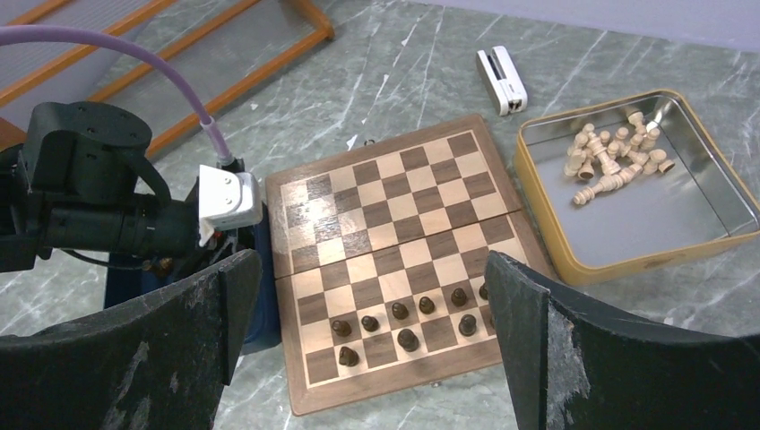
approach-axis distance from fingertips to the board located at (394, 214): 20.8 cm.
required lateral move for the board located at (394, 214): Right.
